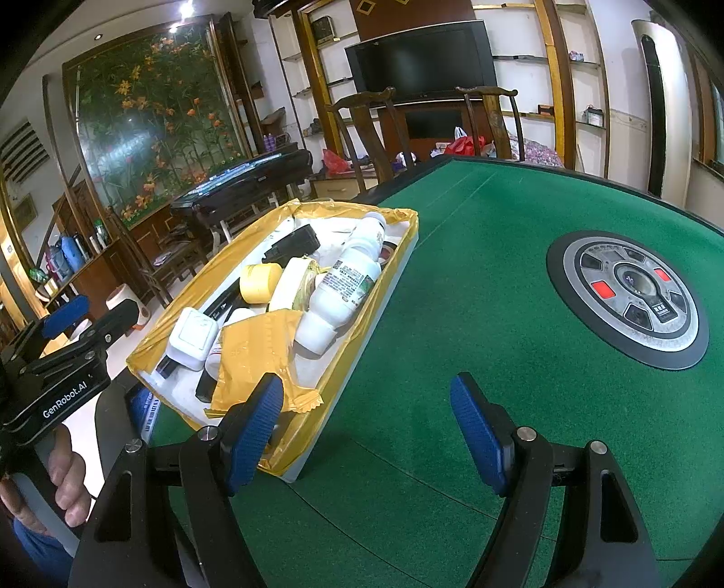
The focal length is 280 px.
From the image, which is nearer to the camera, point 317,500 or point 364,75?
point 317,500

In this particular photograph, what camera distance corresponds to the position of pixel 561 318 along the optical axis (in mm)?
181

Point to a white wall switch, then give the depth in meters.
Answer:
[192,337], 0.203 meters

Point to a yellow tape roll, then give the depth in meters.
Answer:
(259, 282), 0.244 meters

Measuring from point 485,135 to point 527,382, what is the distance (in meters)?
2.150

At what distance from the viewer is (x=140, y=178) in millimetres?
1755

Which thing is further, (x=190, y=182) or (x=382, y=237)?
(x=190, y=182)

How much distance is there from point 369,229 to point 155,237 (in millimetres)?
2646

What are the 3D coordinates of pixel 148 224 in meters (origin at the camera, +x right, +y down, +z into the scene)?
(-1.956, -0.752, 1.909)

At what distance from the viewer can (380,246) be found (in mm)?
247

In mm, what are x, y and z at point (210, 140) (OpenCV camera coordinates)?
(-1591, -1738, 2221)

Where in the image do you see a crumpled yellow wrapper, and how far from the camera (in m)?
[253,353], 0.151 m

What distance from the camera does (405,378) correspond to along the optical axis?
17.9cm

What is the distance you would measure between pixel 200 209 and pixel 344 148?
184.4cm

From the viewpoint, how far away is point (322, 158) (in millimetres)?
2476

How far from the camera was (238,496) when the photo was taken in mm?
130

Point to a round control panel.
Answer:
(628, 295)

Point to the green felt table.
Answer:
(453, 316)

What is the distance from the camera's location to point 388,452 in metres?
0.142

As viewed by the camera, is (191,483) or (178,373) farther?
(178,373)

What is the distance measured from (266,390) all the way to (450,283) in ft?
0.628

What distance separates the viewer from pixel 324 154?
2388 mm
